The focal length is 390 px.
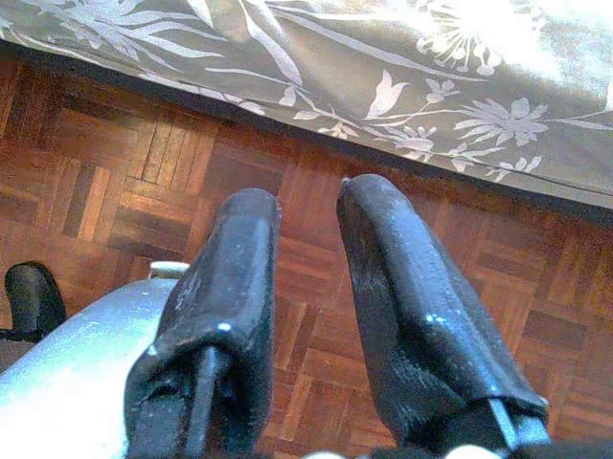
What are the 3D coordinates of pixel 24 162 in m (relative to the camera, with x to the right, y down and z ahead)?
(-0.471, -0.107, 0.643)

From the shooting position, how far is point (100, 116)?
0.645 metres

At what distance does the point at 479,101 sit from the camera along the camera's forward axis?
1.160ft

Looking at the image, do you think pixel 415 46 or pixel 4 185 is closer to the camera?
pixel 415 46

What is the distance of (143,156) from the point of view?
2.152 feet

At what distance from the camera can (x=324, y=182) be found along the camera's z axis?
2.235 ft

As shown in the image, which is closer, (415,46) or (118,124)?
(415,46)

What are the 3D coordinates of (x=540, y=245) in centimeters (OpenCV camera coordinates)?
(45.5, 3.8, 73.7)

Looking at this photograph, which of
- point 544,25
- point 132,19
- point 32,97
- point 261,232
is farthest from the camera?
point 32,97

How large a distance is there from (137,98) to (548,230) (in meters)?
0.790

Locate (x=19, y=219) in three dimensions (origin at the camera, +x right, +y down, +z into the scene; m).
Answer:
(-0.484, -0.011, 0.650)

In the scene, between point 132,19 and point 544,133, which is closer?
point 132,19

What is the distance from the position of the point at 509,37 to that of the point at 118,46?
360 mm

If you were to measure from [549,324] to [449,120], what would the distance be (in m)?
0.577

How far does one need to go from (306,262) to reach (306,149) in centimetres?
20.2

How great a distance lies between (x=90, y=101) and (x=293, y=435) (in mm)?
703

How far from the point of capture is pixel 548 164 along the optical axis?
0.442 metres

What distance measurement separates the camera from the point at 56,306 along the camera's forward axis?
652 millimetres

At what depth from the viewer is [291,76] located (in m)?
0.360

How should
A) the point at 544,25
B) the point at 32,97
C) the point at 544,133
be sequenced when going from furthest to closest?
the point at 32,97 → the point at 544,133 → the point at 544,25

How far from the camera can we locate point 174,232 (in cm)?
66.8

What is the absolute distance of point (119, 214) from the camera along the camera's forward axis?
660mm

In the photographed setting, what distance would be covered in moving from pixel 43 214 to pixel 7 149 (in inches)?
4.76
